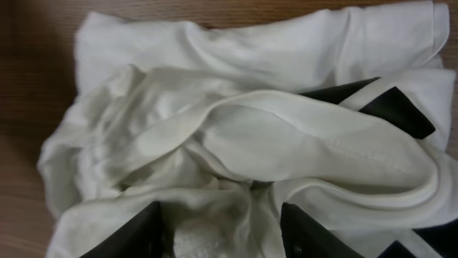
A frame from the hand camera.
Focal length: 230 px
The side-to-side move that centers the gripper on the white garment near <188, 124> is 17 millimeters left.
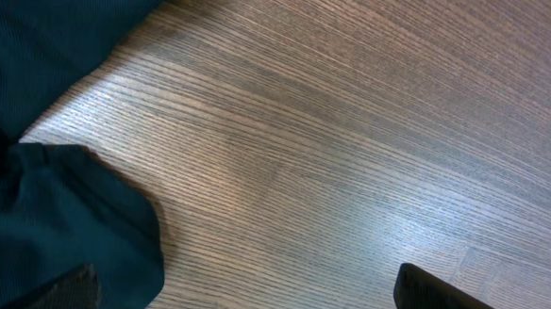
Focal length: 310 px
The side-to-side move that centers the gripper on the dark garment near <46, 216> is 91 millimeters left.
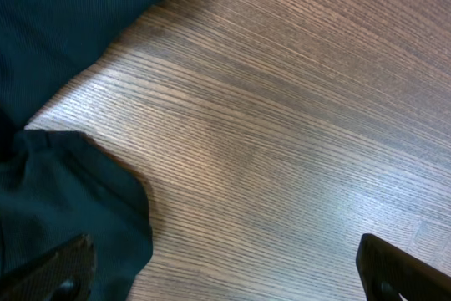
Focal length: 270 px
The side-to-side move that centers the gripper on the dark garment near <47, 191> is 91 millimeters left.
